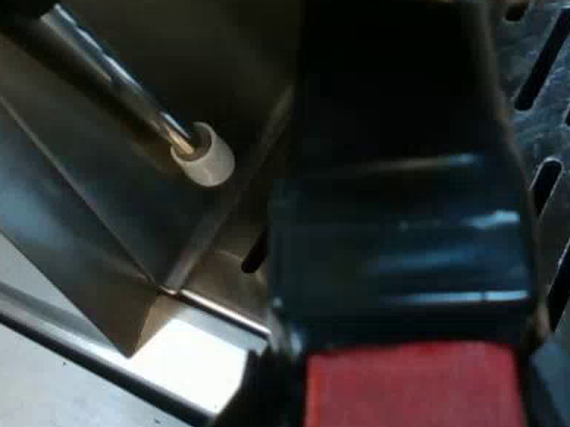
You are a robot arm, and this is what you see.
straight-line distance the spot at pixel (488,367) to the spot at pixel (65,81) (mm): 133
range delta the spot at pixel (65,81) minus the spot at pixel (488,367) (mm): 108
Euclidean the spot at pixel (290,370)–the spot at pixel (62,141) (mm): 122
